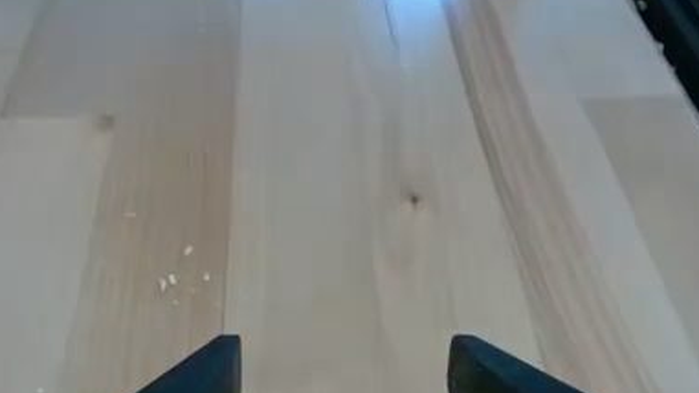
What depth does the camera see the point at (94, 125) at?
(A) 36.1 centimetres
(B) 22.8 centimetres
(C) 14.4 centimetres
B
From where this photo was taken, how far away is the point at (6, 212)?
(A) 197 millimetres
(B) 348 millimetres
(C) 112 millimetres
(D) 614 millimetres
A
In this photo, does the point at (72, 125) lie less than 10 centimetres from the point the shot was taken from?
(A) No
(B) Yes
A
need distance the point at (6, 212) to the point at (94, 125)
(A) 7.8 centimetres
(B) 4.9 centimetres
B
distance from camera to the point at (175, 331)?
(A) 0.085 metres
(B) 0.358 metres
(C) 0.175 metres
C
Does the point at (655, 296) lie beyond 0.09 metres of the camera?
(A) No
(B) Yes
B
